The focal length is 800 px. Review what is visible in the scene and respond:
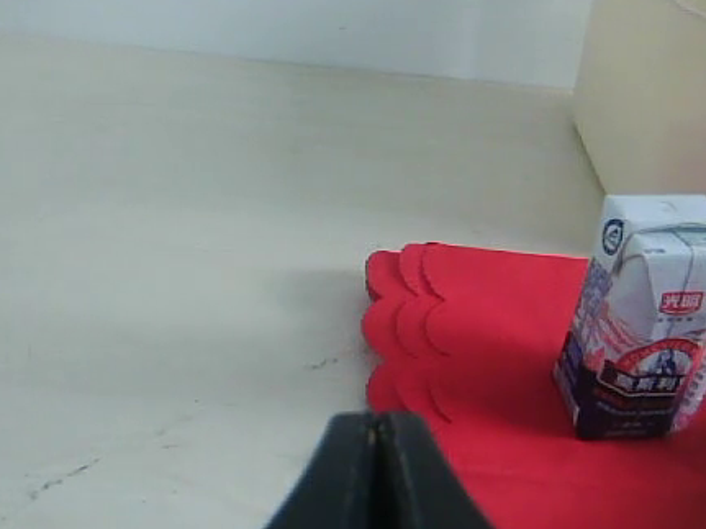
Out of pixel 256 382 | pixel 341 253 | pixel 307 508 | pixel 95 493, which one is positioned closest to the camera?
pixel 307 508

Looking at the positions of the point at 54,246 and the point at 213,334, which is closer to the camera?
the point at 213,334

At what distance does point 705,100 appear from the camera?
1.365ft

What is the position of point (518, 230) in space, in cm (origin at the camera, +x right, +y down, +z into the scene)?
(10.2, -2.1, 49.3)

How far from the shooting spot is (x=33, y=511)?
31.0 cm

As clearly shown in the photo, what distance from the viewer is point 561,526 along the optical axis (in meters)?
0.313

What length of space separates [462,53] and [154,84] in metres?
0.248

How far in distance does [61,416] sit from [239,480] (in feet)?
0.275

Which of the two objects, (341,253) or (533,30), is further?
(533,30)

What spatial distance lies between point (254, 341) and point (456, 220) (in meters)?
0.165

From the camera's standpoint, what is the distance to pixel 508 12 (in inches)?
25.20

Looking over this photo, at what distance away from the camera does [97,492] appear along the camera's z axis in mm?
319

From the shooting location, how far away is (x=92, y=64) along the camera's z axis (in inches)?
25.15

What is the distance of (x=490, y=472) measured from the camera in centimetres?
32.9

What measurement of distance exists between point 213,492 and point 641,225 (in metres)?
0.195

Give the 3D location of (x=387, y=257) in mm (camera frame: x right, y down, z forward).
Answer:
(18, -3, 417)

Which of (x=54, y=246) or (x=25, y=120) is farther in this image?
(x=25, y=120)

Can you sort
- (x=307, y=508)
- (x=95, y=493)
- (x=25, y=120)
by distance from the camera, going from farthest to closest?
(x=25, y=120)
(x=95, y=493)
(x=307, y=508)

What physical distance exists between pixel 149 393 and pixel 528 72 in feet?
1.458

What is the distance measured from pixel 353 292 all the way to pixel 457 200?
0.402ft

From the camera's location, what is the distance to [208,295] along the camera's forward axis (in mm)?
421

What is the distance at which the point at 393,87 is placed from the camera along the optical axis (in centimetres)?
65.2

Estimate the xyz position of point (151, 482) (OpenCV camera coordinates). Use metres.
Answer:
(-0.080, 0.086, 0.324)
